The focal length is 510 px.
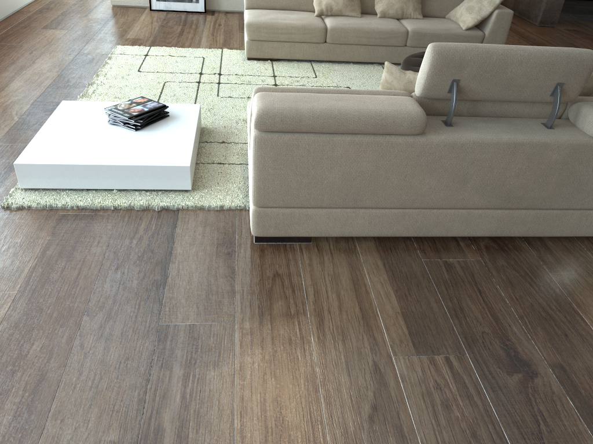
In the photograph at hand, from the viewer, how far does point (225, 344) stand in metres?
1.97

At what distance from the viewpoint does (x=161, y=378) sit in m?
1.82

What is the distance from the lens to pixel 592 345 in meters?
2.09

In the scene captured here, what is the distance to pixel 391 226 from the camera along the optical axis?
8.26 ft

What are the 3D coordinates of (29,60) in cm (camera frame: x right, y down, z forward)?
(-239, -145, 459)

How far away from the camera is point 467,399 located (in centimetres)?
183

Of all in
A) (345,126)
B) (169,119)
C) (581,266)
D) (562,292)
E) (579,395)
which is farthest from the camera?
(169,119)

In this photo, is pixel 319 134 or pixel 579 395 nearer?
pixel 579 395

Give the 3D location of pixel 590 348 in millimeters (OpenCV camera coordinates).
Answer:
(1186, 513, 2073)

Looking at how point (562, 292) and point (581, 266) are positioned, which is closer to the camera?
point (562, 292)

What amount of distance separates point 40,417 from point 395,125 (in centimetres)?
173

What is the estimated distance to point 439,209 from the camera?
2.50 m

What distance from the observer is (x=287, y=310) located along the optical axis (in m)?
2.15

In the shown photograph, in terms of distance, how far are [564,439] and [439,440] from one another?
428 mm

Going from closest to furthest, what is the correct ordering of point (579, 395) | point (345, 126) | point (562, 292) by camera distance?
point (579, 395) → point (345, 126) → point (562, 292)

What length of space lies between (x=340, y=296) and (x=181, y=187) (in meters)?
1.13

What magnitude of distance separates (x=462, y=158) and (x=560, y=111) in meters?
0.65

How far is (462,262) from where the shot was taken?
8.20 feet

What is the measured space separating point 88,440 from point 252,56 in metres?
4.03

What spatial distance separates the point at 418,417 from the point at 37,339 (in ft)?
4.65

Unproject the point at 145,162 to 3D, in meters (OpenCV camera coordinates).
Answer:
(-0.81, -0.32, 2.75)

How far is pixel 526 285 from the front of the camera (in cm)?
239

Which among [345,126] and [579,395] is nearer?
[579,395]
